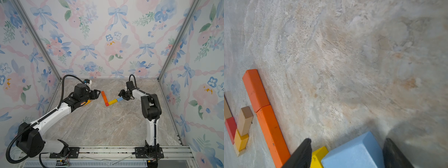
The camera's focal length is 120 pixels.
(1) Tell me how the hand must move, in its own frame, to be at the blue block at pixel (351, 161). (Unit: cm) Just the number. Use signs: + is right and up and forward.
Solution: +0.2, -1.2, -0.4
